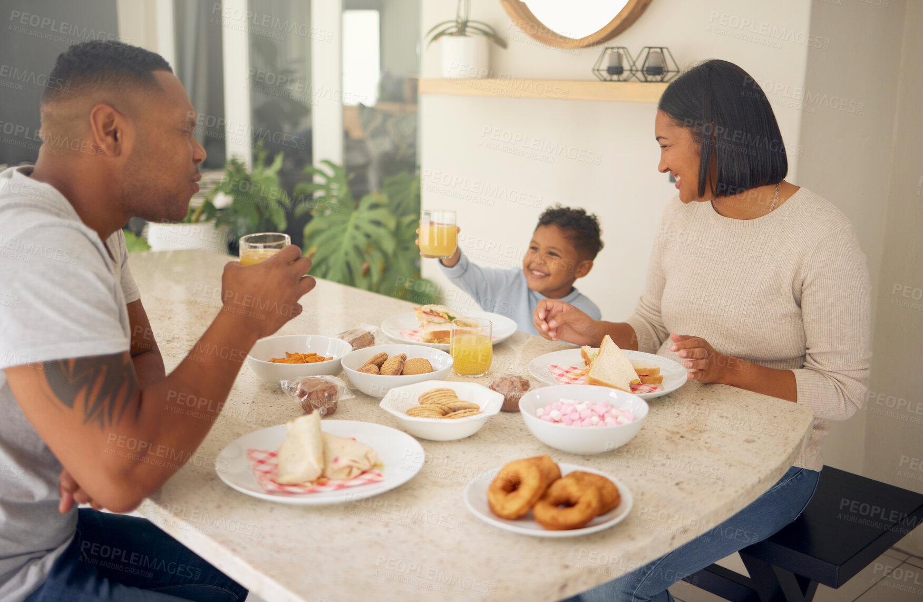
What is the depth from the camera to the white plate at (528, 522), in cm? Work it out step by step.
Edges: (466, 506), (631, 494)
Physical span across the line of sight ≈ 21.9 cm
Span in the image = √((631 − 466)² + (506 − 494)²) = 165 px
Focal length ≈ 720 px
Depth = focal length × physical span / span in the image = 720 × 21.9 / 165 = 95.6 cm
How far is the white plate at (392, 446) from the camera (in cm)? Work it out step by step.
Edges: (216, 460), (424, 460)
Physical span across the line of sight ≈ 31.7 cm
Span in the image = 424 − 216 = 208 px
Depth = focal length × physical span / span in the image = 720 × 31.7 / 208 = 109.7 cm
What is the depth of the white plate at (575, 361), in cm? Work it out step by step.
Edges: (535, 359), (686, 382)
Physical span across the line of sight ≈ 32.2 cm
Span in the image = √((686 − 535)² + (382 − 359)²) = 153 px
Depth = focal length × physical span / span in the image = 720 × 32.2 / 153 = 151.5 cm
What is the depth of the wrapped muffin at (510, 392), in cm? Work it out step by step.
Edges: (488, 387), (529, 387)
Physical span across the line of sight ≈ 7.6 cm
Span in the image = 529 − 488 = 41 px
Depth = focal length × physical span / span in the image = 720 × 7.6 / 41 = 133.5 cm
